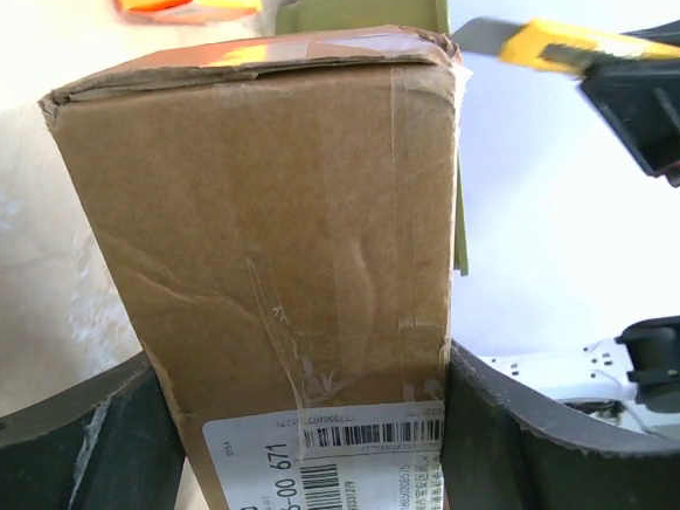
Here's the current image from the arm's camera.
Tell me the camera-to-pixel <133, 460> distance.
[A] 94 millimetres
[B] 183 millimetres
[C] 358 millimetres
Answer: A
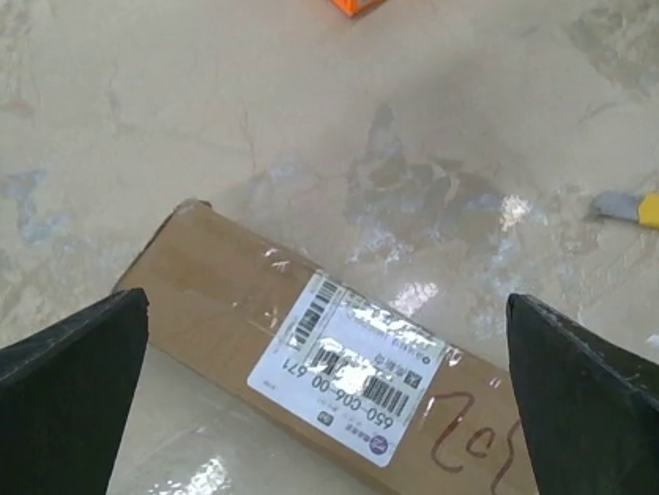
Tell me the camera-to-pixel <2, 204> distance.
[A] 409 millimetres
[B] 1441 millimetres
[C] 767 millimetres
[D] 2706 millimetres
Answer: A
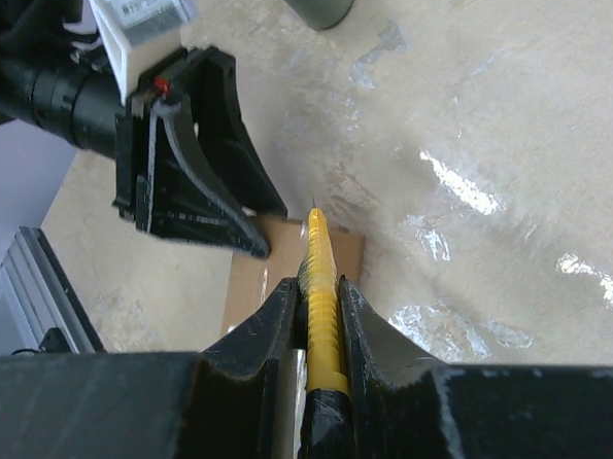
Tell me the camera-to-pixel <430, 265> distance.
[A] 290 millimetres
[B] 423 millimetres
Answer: A
